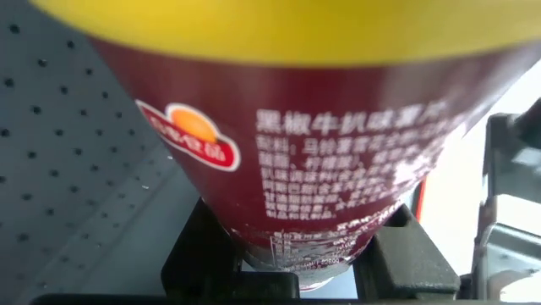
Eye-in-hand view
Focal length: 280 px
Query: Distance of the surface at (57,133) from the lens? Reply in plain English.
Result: That's 22.0 cm.
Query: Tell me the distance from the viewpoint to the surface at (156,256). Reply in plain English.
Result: Its depth is about 29.0 cm.
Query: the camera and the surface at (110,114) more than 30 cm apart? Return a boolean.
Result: false
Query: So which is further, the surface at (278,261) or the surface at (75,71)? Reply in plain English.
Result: The surface at (75,71) is deeper.
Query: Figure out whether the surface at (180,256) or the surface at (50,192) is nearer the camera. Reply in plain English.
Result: I'd say the surface at (180,256).
